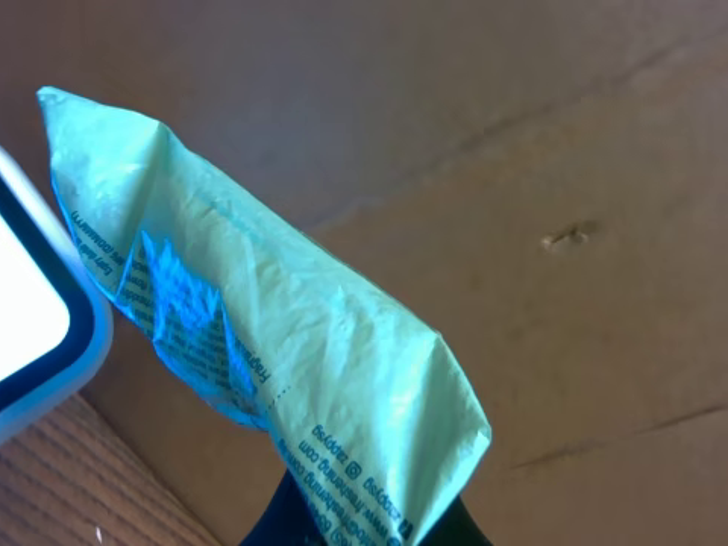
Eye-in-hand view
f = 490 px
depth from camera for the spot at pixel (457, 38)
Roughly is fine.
approx. 0.16 m
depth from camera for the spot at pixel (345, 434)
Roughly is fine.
approx. 0.07 m
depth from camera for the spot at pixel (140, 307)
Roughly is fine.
approx. 0.09 m
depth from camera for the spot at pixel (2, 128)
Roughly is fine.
approx. 0.20 m
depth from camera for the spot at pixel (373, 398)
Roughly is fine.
approx. 0.07 m
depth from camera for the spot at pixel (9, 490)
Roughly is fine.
approx. 0.19 m
